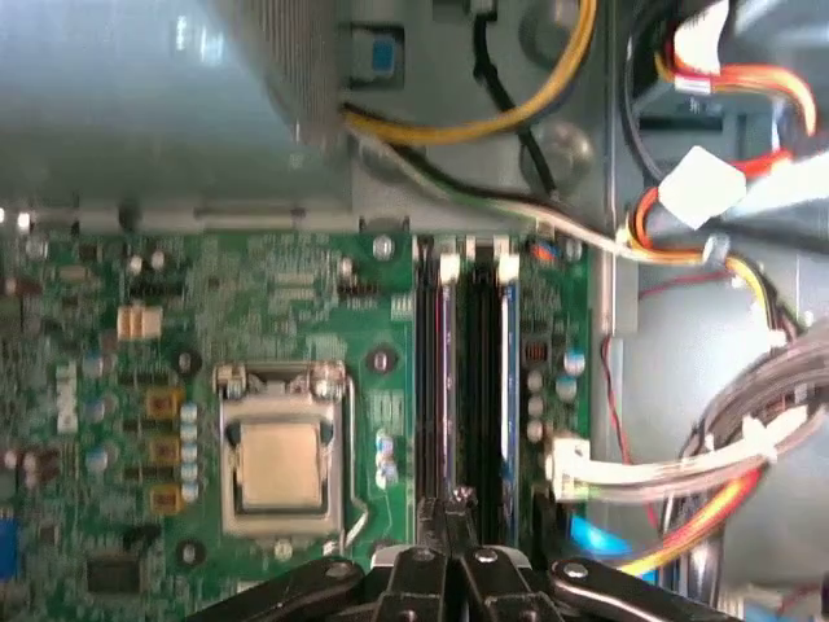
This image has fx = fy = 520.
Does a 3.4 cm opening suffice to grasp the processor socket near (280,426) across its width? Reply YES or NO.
NO

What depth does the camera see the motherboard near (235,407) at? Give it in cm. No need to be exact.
19 cm

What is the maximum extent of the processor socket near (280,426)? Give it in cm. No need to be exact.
6 cm

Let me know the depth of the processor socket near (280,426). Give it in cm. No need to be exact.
19 cm

